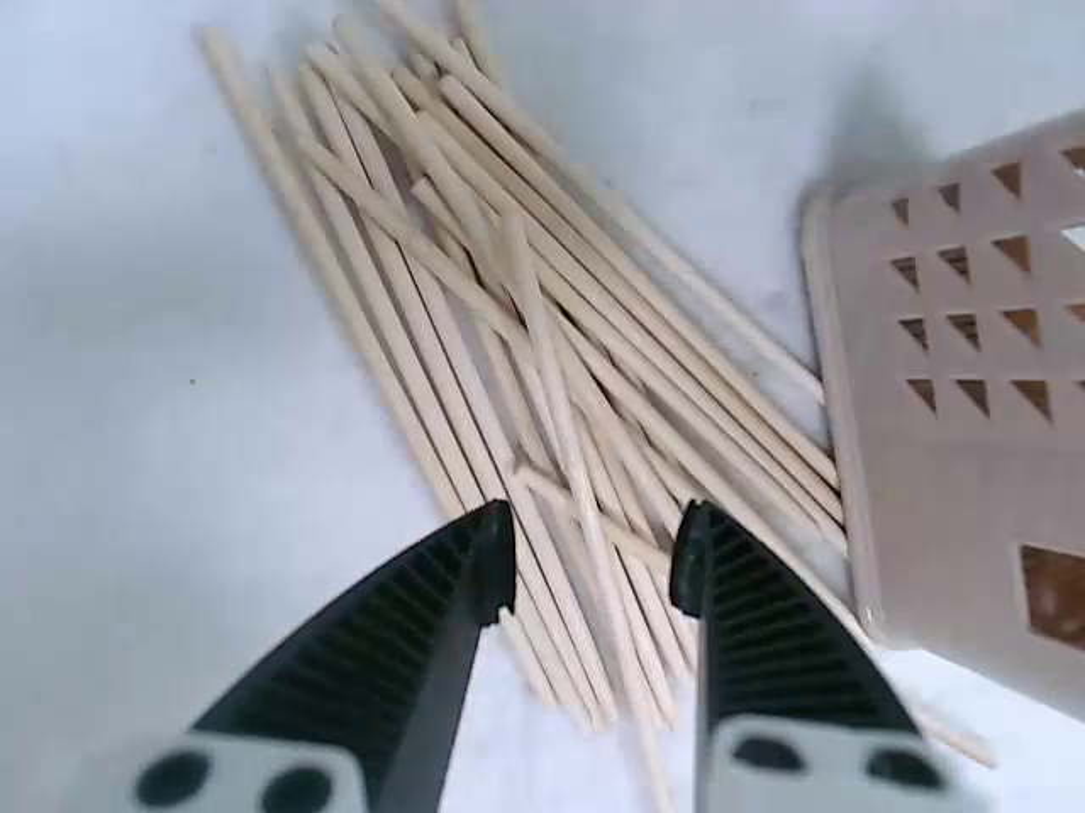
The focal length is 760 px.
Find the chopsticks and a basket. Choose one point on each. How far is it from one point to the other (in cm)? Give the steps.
Chopsticks: pixel (511, 339), depth: about 21.1 cm
Basket: pixel (958, 425), depth: about 18.6 cm
Difference in the image plane: about 11.3 cm
Depth difference = 21.1 - 18.6 = 2.5 cm
Distance = sqrt(difference in the image plane^2 + depth difference^2) = sqrt(11.3^2 + 2.5^2) = 11.6 cm
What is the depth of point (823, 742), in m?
0.08
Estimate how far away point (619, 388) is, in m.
0.22
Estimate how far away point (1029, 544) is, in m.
0.17
